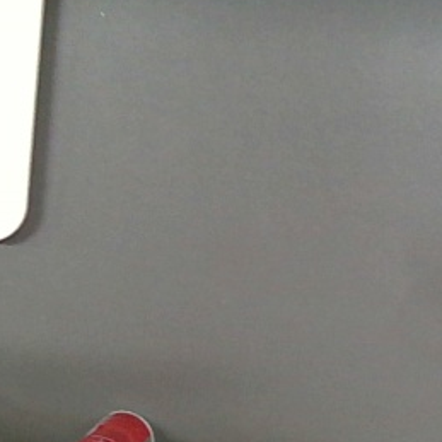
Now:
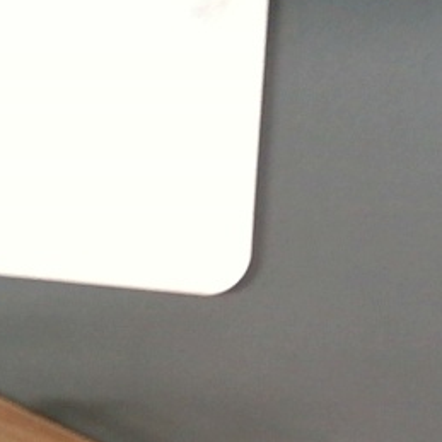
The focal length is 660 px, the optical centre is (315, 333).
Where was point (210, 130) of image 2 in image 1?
out of view
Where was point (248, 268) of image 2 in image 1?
[25, 219]
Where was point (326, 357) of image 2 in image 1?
[101, 315]
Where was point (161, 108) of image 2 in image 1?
out of view
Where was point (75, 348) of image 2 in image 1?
out of view
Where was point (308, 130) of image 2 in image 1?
[85, 91]
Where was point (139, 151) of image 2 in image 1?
out of view
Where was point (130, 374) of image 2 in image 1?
out of view
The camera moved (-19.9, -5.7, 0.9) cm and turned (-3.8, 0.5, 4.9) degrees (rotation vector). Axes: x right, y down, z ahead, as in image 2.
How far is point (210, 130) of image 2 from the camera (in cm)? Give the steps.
Same point in image 1: out of view, so can't triangulate
Depth by eye ≈ 49.4 cm
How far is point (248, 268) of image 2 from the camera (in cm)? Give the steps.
Same point in image 1: (25, 219)
Lens distortion: small
With the camera's turn undone = (25, 219) rotated by (3.8, -0.5, -4.9) degrees = (4, 199)
Parallax in x = 4 - 248 = -244 px
Pixels from centre = 4 - 315 = -311 px
Depth = (focal length × move right - pixels from centre × move ahead) / parallax = (660 × (-19.9) - (-311) × 0.9) / (-244) = (-13134 - (-279.9)) / (-244) = -12854.1 / (-244) = 52.7 cm
